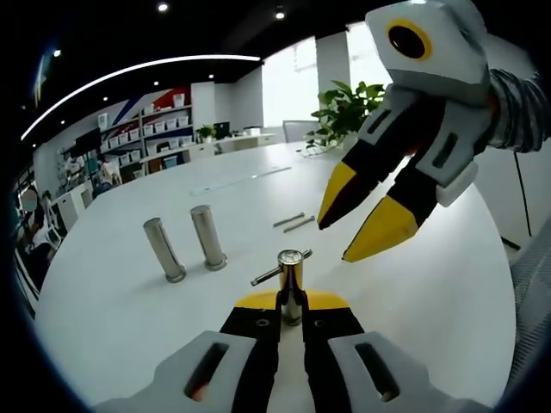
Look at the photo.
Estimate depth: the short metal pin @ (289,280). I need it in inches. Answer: Approximately 3.8 in.
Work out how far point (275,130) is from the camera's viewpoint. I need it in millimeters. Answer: Point (275,130) sits about 3825 mm away.
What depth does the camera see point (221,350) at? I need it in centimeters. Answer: Approximately 5.2 cm.
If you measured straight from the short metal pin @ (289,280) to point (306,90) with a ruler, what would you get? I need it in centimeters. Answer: Approximately 362.0 cm.
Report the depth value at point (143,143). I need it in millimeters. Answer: It's 3264 mm away.
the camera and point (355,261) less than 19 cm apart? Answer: Yes
